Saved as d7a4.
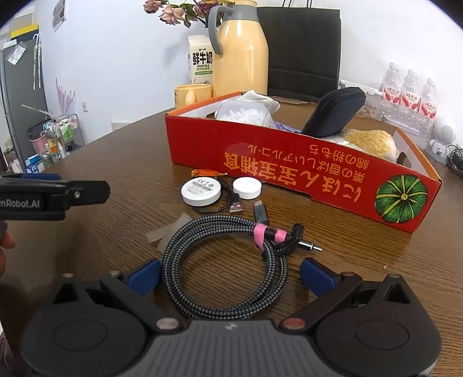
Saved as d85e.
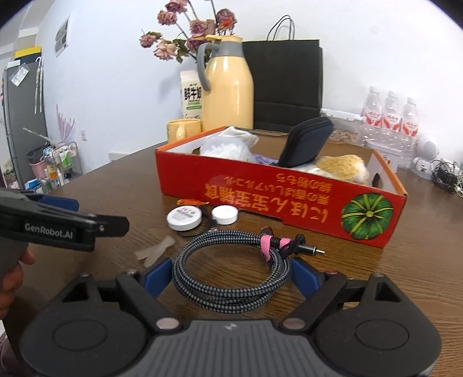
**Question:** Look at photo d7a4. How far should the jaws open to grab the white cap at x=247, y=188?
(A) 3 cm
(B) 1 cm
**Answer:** A

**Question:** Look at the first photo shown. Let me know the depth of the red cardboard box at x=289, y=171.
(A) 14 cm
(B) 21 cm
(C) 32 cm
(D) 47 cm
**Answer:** B

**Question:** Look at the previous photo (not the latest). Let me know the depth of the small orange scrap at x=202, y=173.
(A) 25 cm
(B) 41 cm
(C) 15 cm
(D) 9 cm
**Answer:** A

